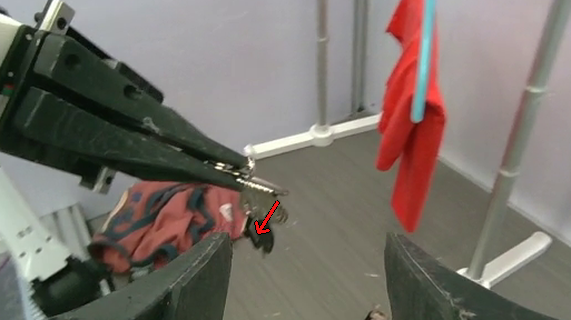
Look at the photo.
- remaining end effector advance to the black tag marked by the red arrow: 9.4 centimetres
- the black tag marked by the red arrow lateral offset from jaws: left 3.7 centimetres
